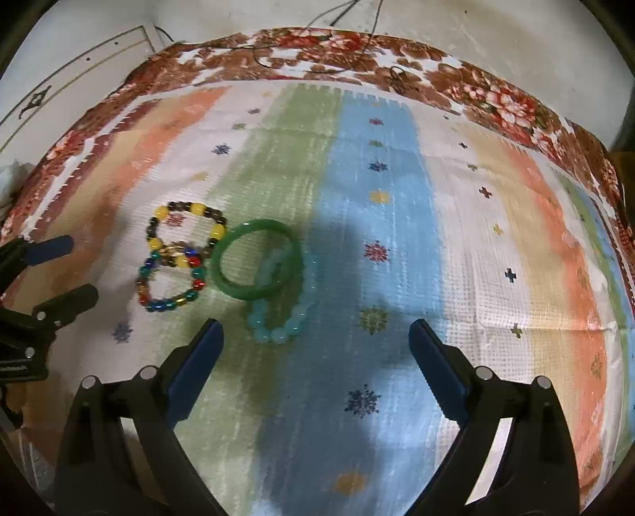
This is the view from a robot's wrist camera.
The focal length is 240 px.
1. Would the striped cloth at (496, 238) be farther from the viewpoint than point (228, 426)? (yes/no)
yes
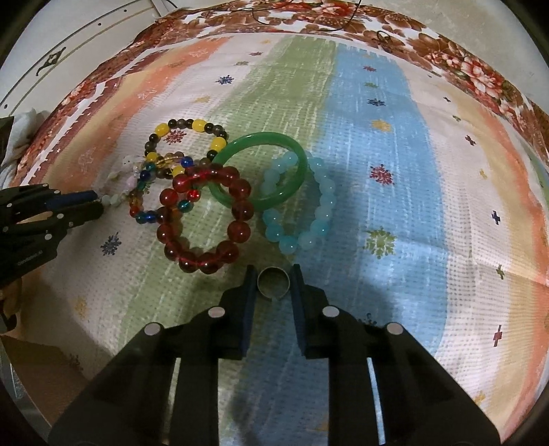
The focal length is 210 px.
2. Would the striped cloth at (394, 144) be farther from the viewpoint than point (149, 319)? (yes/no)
yes
